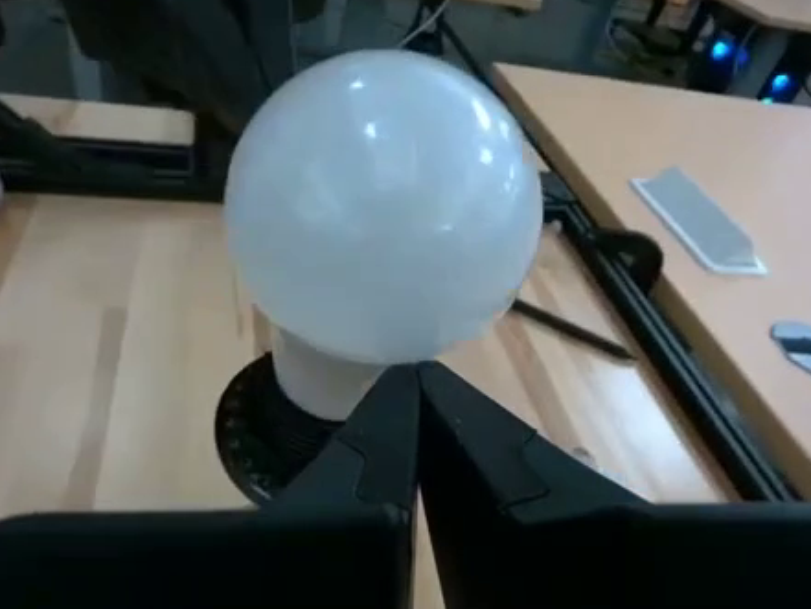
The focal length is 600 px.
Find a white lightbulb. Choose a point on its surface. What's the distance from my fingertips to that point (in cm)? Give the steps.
Where the fingertips would meet: at (430, 386), depth: about 10.9 cm
White lightbulb: at (385, 194), depth: about 9.9 cm
Forward = object depth - fingertip depth = 9.9 - 10.9 = -1.0 cm
Right of the fingertips: about -0.8 cm
Down from the fingertips: about -3.3 cm
Total distance = sqrt(forward^2 + right^2 + down^2) = sqrt((-1.0)^2 + (-0.8)^2 + (-3.3)^2) = 3.5 cm
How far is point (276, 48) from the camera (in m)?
0.13
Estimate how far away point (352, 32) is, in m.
1.83
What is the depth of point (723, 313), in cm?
56.6
